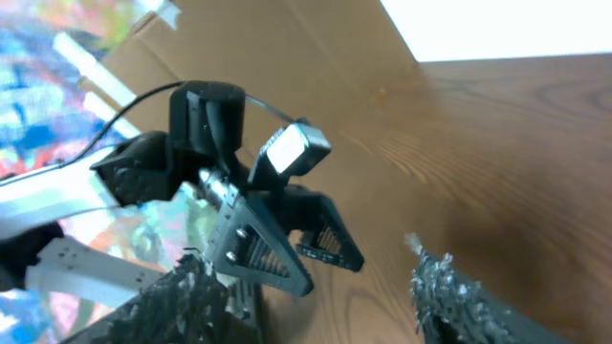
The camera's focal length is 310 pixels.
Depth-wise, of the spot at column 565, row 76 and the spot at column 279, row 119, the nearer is the spot at column 565, row 76.
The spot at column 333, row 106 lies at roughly 100.4 centimeters from the camera.
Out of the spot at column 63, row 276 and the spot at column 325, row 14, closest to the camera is the spot at column 63, row 276.
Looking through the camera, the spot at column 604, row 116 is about 41.6 centimeters away.
